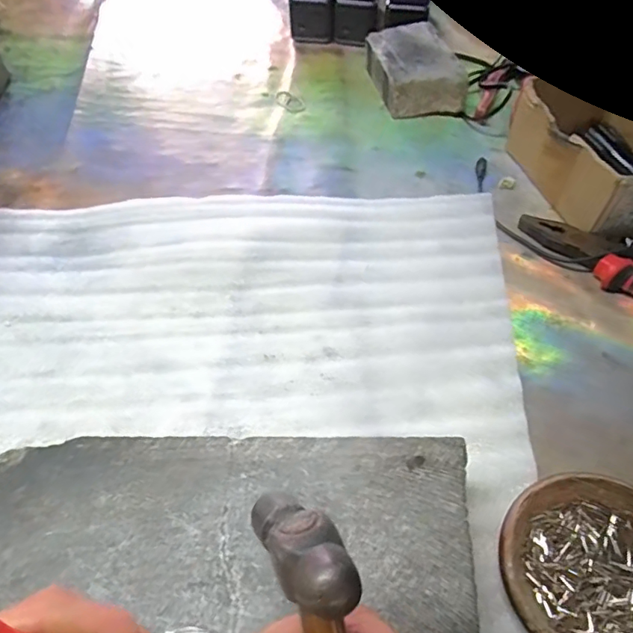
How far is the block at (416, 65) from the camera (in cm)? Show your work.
Edge pixels: (367, 71), (467, 72)
Actual size ≈ 11.5 cm
Size in pixels = √((467 − 367)² + (72 − 71)²) = 100 px
Focal length ≈ 500 px
Depth = focal length × actual size ÷ size in pixels = 500 × 11.5 ÷ 100 = 57.5 cm
